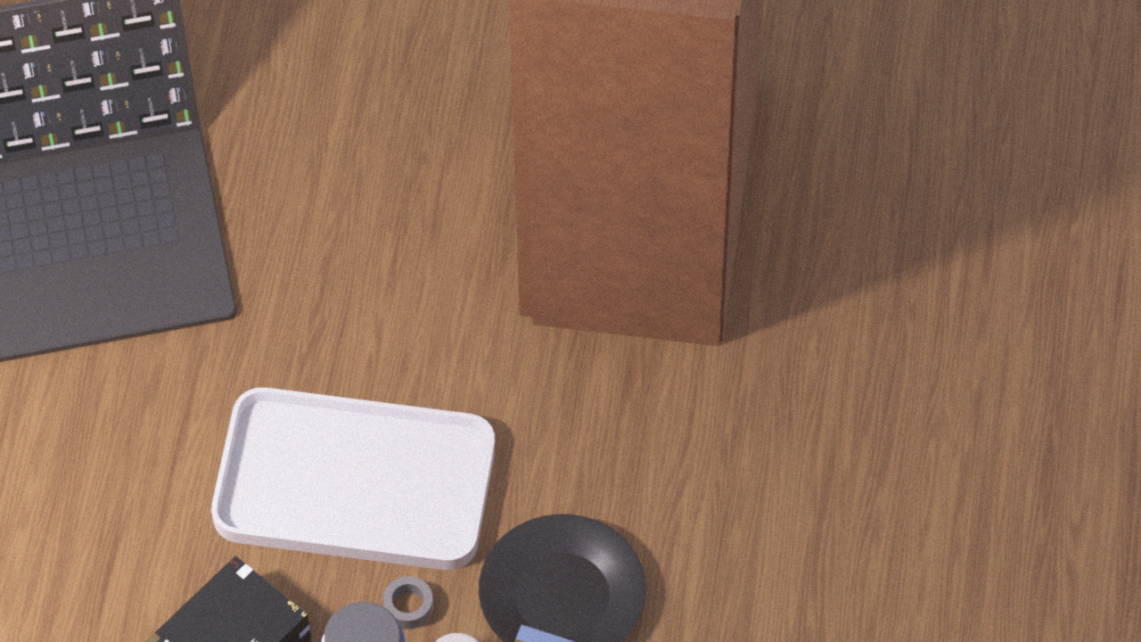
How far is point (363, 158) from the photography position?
13.999ft

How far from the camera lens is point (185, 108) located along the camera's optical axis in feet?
13.931

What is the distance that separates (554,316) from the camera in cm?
414.1

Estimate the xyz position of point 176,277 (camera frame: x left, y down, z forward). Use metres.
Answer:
(0.409, -0.045, 4.178)

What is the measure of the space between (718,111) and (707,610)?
0.528 m

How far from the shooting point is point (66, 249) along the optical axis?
4.196 metres

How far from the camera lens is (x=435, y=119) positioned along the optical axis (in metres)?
4.291

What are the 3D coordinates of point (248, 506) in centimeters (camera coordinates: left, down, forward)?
(32.4, 18.7, 405.0)

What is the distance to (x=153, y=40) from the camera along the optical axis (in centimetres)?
416.6

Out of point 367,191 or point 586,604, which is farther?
point 367,191

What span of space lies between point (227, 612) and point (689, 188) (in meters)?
0.611

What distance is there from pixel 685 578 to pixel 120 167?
0.761 meters

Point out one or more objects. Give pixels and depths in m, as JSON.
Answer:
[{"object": "tray", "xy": [354, 478], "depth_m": 4.066}]

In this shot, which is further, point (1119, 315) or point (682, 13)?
point (1119, 315)

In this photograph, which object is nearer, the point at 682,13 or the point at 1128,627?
the point at 682,13

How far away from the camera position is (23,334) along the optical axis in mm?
4144

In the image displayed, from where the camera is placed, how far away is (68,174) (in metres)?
4.243

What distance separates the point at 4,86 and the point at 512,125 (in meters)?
0.537
